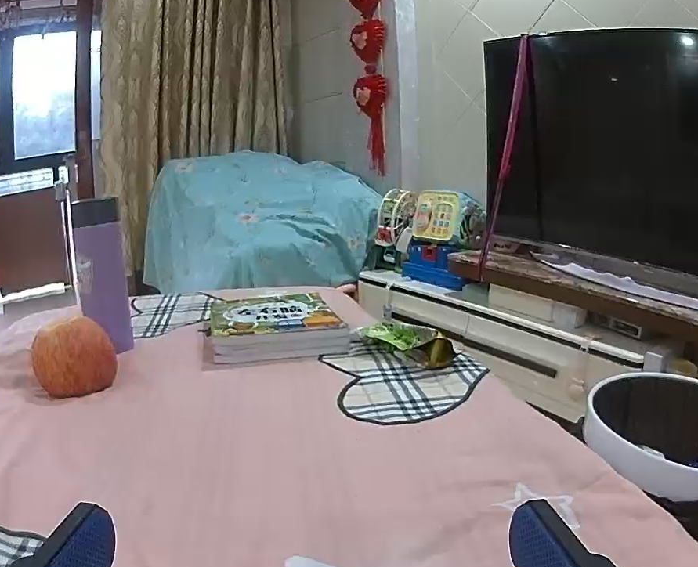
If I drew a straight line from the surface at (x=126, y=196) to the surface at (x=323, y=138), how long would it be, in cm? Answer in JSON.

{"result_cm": 109}

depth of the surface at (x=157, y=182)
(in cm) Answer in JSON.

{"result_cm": 230}

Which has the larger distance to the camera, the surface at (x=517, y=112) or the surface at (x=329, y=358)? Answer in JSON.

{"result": "surface at (x=517, y=112)"}

